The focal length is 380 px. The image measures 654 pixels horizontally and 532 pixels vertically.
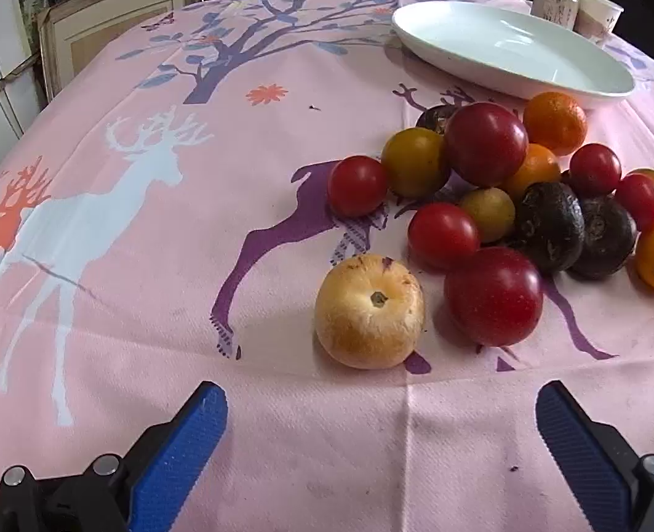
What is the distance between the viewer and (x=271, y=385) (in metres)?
0.138

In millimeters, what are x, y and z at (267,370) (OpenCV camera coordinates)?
(-24, 40, 142)

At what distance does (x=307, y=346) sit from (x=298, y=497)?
5.9cm

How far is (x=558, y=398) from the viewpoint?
8.6 centimetres

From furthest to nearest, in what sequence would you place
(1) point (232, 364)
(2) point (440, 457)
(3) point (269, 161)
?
1. (3) point (269, 161)
2. (1) point (232, 364)
3. (2) point (440, 457)

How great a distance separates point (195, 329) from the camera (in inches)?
6.11

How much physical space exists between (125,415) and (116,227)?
0.112 metres

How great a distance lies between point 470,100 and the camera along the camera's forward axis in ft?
0.857

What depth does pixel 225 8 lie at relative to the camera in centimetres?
46.5

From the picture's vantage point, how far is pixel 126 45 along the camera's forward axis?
42.7cm

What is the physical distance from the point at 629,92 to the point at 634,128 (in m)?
0.045

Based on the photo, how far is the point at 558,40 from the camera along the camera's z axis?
0.336 m

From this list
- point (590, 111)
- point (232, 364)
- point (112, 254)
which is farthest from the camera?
point (590, 111)

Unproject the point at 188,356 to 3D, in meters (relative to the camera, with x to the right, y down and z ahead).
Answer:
(-0.058, 0.037, 0.147)

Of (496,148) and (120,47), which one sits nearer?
(496,148)

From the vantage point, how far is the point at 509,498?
4.04 inches

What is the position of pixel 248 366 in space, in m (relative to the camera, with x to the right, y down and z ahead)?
(-0.032, 0.039, 0.144)

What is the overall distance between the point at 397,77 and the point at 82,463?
0.330m

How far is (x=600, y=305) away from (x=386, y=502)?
0.438 feet

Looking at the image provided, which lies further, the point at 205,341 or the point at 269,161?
the point at 269,161

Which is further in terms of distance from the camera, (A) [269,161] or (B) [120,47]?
(B) [120,47]

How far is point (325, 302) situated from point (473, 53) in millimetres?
329

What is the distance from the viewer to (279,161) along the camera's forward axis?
0.221m
